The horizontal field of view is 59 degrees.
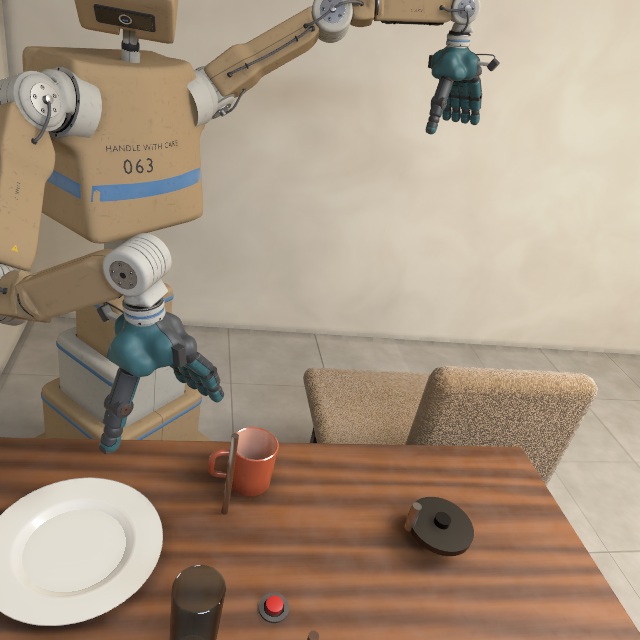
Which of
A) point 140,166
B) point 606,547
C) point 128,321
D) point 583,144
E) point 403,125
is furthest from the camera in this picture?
point 583,144

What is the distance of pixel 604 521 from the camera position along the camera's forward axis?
7.206 feet

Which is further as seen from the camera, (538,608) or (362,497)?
(362,497)

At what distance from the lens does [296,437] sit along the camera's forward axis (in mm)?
2285

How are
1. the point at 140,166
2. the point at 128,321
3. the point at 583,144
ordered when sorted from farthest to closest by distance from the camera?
the point at 583,144, the point at 140,166, the point at 128,321

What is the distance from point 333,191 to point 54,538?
6.546ft

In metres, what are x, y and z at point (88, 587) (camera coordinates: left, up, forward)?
(0.337, -0.390, 0.822)

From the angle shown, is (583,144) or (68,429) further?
(583,144)

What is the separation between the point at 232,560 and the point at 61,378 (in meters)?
0.901

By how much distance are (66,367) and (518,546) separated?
119.3 centimetres

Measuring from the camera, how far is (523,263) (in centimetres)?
296.0

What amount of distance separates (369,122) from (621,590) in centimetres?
202.4

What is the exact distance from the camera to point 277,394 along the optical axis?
2496 mm

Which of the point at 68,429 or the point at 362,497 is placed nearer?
the point at 362,497

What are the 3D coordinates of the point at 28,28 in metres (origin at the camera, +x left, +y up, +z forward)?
(1.064, 1.064, 2.059)

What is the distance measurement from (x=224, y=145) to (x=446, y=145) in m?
0.991

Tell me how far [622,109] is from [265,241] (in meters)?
1.754

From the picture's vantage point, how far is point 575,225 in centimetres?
288.7

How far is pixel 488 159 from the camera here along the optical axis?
2.619 metres

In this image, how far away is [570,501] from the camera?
2257mm

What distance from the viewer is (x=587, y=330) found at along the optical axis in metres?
3.282

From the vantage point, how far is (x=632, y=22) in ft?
7.854

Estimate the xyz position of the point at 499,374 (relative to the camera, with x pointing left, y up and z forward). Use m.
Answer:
(-0.417, -0.127, 1.311)
